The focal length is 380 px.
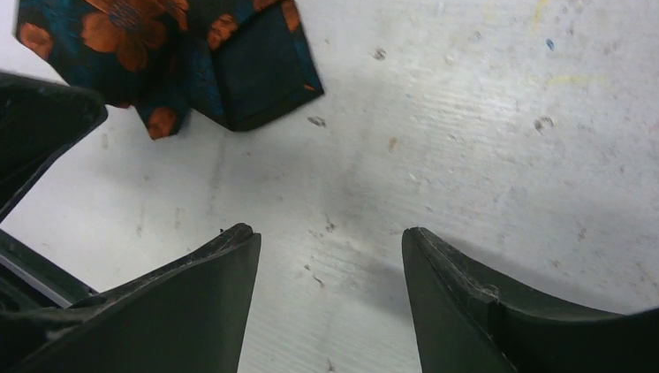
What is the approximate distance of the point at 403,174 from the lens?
6.93 inches

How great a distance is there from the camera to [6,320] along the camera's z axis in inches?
1.60

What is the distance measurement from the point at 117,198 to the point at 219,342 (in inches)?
8.23

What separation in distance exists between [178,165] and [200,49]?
0.072 metres

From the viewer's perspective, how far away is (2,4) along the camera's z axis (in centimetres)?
34.3

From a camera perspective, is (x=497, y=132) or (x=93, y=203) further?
(x=93, y=203)

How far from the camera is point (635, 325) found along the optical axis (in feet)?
0.128

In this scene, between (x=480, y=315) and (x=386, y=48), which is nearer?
(x=480, y=315)

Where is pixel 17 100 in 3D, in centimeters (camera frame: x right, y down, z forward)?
(-10.0, -2.8, 12.4)

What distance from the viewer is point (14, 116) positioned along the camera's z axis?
0.125 meters

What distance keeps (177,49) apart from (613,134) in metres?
0.222

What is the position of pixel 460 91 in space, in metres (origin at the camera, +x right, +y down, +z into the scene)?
(0.057, -0.041, 0.164)

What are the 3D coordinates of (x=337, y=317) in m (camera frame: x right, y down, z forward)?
(0.004, 0.066, 0.192)

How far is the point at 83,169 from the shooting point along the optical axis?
0.289 metres

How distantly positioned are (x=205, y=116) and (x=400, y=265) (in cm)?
14.4

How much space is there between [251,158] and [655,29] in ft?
0.607

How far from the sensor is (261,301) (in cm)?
21.3

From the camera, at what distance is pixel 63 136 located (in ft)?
0.467

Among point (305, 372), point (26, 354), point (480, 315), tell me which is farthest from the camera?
point (305, 372)

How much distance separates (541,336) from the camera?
51 mm

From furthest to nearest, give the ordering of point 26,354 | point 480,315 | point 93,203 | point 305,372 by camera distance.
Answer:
point 93,203 > point 305,372 > point 480,315 > point 26,354

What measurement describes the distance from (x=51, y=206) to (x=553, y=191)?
35.1 centimetres

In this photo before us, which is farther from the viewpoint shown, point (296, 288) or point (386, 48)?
point (296, 288)
